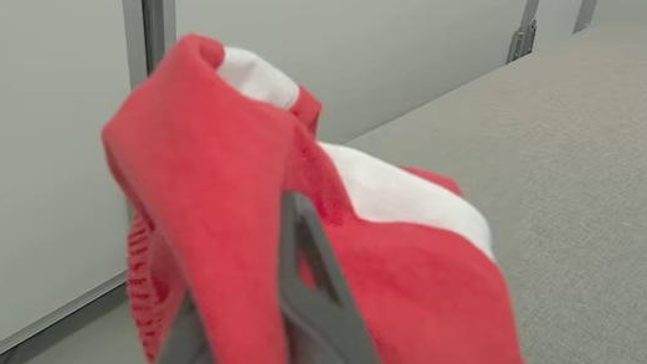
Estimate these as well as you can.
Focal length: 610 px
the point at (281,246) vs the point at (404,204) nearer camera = The point at (281,246).
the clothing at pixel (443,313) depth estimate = 9.9 centimeters.
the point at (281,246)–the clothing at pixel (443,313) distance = 3.3 centimeters.
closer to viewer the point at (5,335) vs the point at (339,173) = The point at (339,173).
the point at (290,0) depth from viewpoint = 89.0 centimeters.
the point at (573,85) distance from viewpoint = 80.4 centimeters.
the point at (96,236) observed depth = 79.8 centimeters.
